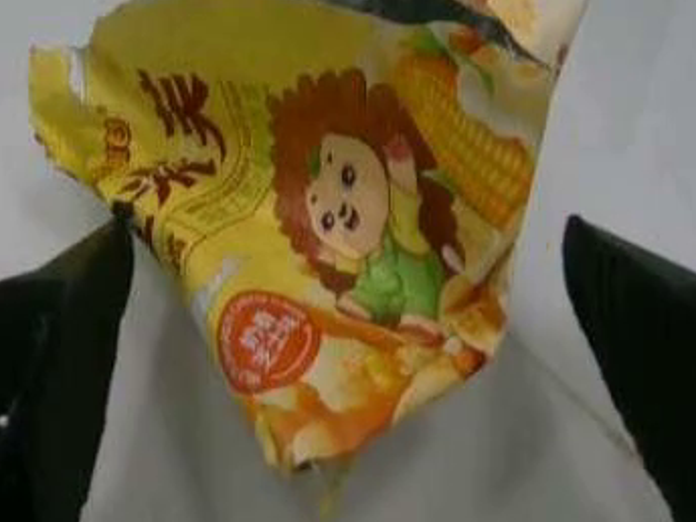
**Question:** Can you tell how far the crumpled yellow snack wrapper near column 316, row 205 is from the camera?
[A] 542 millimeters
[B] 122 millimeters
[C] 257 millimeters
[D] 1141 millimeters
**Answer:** [B] 122 millimeters

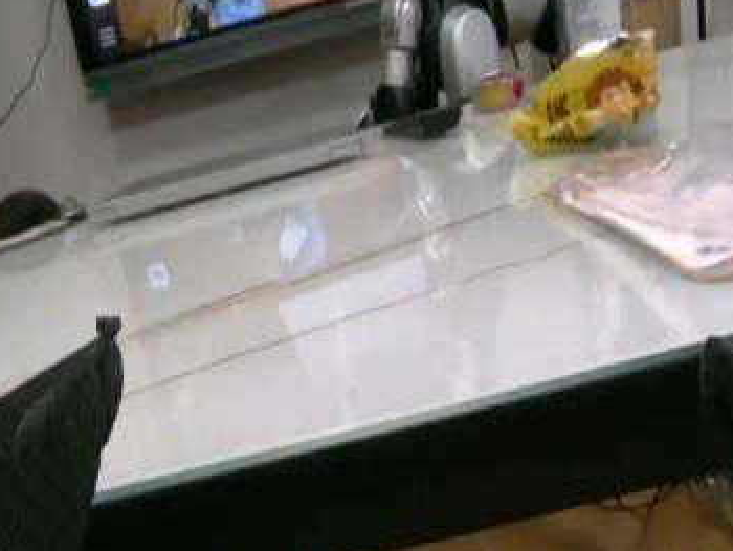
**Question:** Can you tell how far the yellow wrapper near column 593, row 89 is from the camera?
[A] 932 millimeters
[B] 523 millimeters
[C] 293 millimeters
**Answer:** [B] 523 millimeters

